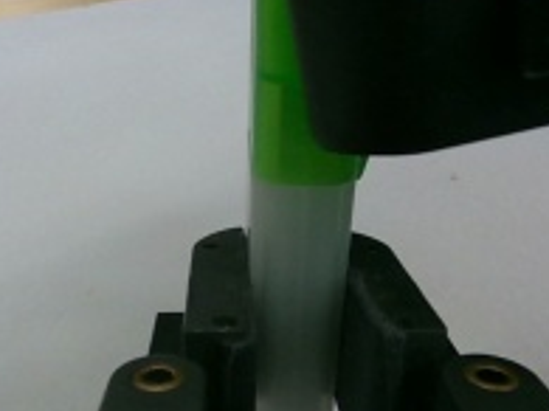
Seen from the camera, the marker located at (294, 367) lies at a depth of 9.0 centimeters.
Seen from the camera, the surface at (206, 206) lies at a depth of 27.8 centimeters.
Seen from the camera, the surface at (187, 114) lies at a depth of 34.4 centimeters.
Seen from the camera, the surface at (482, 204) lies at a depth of 32.0 centimeters.
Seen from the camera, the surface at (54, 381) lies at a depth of 18.8 centimeters.
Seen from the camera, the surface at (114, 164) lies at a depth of 29.1 centimeters.
